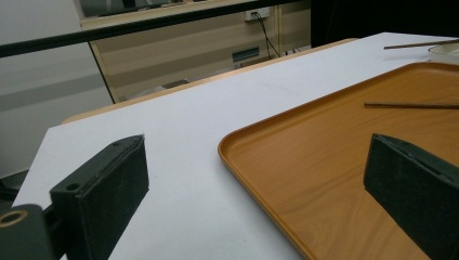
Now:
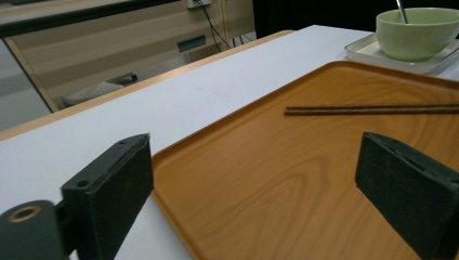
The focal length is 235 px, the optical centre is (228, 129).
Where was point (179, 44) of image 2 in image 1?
[233, 55]
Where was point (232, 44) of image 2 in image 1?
[285, 57]
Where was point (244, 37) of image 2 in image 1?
[297, 50]
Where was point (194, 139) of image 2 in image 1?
[267, 124]
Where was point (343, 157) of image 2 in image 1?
[443, 152]
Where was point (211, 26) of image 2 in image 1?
[266, 38]
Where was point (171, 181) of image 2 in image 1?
[247, 159]
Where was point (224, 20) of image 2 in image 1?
[279, 33]
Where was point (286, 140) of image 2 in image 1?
[368, 132]
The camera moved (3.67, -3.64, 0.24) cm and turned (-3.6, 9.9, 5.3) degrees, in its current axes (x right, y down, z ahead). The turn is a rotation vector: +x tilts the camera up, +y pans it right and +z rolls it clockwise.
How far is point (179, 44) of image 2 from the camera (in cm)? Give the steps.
Match in image 1: (233, 55)
Lens distortion: small
Corrected for the turn = (233, 55) rotated by (3.6, -9.9, -5.3) degrees = (184, 39)
Shift in x = 184 - 179 = 5 px, too small to triangulate
Depth by eye: about 149.2 cm
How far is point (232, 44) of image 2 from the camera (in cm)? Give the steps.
Match in image 1: (285, 57)
Lens distortion: small
Corrected for the turn = (285, 57) rotated by (3.6, -9.9, -5.3) degrees = (237, 39)
Shift in x = 237 - 232 = 5 px, too small to triangulate
Depth by eye: about 170.7 cm
